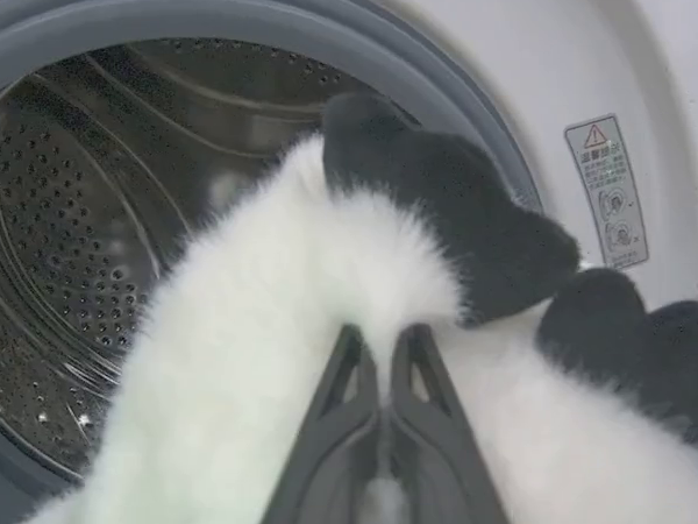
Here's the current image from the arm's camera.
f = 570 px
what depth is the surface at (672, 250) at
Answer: It's 11.3 in away.
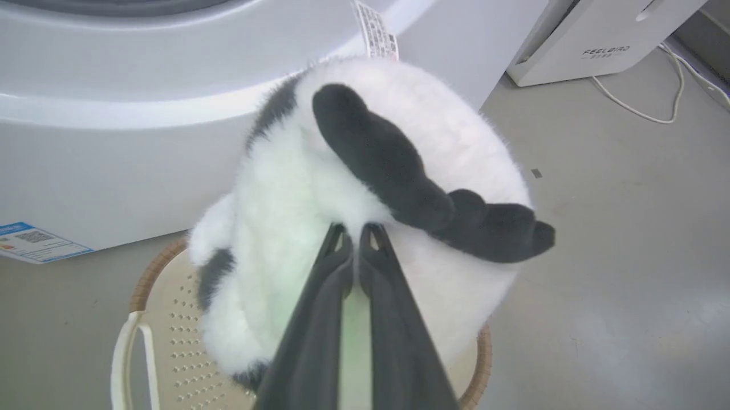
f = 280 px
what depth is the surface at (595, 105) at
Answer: It's 26.0 in away.
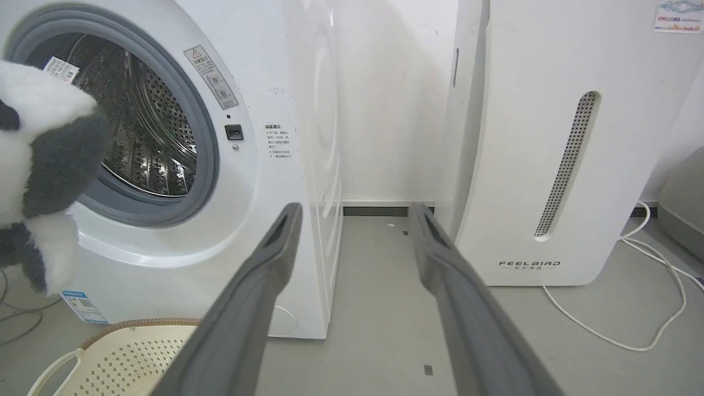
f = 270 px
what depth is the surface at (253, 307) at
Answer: It's 2.8 in away.
